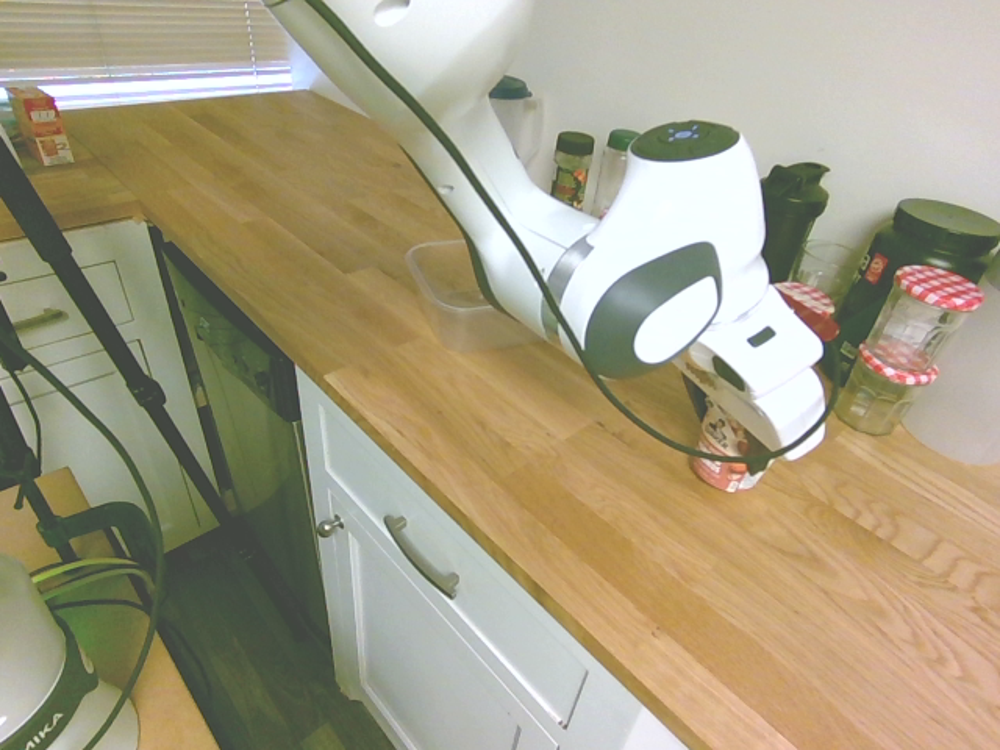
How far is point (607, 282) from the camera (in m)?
0.373
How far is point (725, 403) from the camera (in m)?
0.530
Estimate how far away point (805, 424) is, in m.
0.455
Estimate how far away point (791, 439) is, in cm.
45.8
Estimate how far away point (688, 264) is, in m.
0.379
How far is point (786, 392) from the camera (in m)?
0.446
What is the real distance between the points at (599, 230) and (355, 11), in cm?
20.3
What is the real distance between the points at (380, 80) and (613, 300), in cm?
18.2
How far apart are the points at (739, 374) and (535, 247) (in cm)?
17.1
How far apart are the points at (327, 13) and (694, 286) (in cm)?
25.2
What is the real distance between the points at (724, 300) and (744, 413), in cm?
11.7
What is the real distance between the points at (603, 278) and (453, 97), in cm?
14.4
